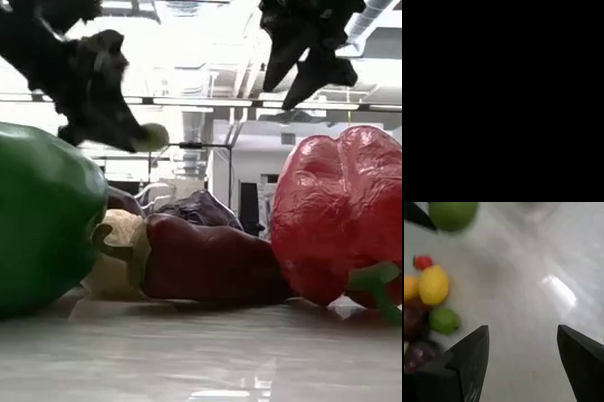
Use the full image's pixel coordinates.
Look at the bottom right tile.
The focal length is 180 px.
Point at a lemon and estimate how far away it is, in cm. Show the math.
Position in the image: (433, 285)
Endpoints: (434, 265), (434, 305)
Apparent size = 305 - 265 = 40 px
True size ≈ 7.1 cm
Distance from the camera = focal length · true size / apparent size = 180 · 7.1 / 40 = 31.9 cm
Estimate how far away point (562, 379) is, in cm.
27.9
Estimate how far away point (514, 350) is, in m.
0.302
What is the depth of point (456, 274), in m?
0.345
